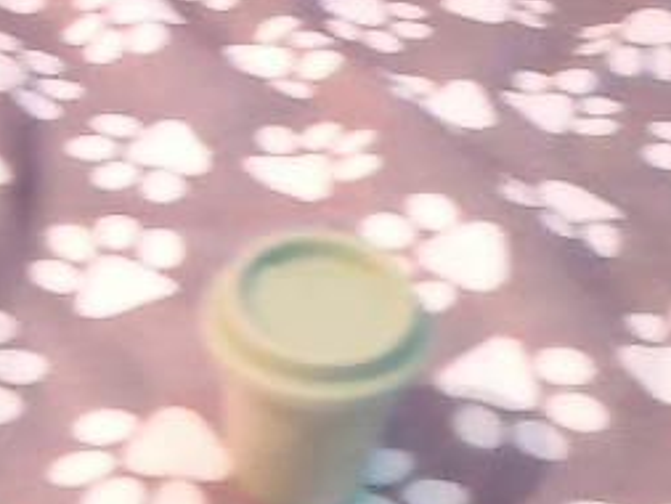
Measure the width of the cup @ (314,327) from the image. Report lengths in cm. 3.3 cm
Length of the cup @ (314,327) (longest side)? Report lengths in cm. 4.7 cm
